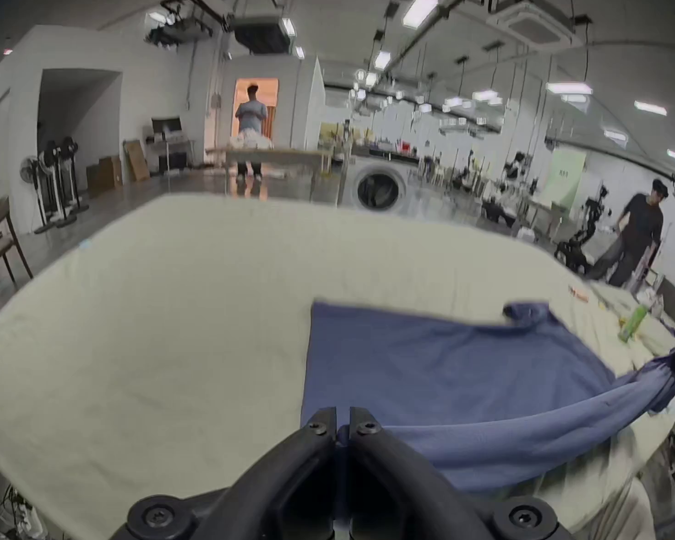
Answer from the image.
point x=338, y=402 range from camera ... 11.4 inches
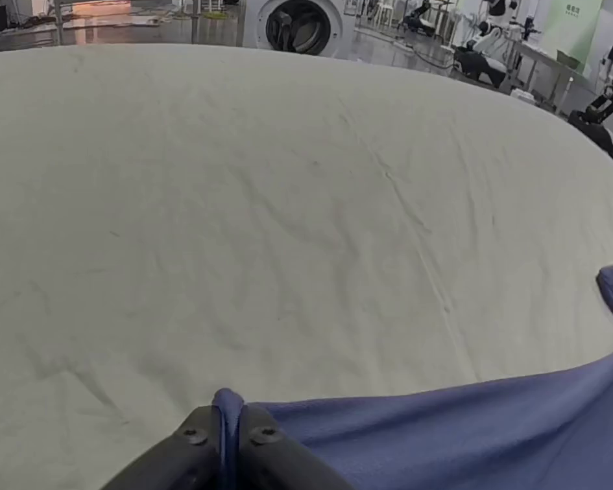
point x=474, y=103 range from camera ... 32.2 inches
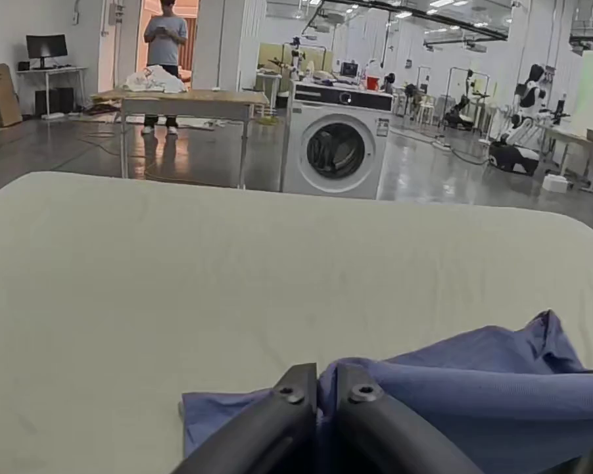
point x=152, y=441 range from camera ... 13.9 inches
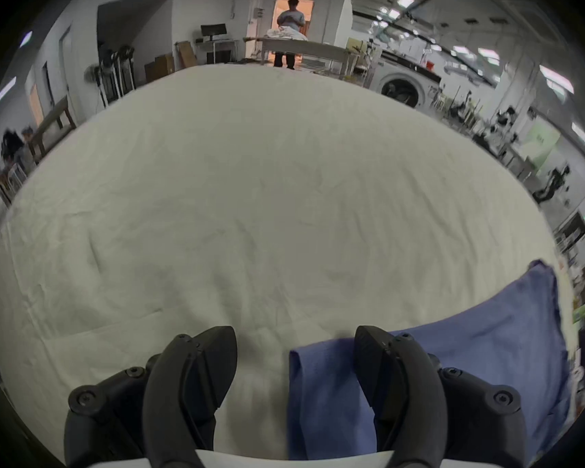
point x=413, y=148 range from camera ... 11.0 inches
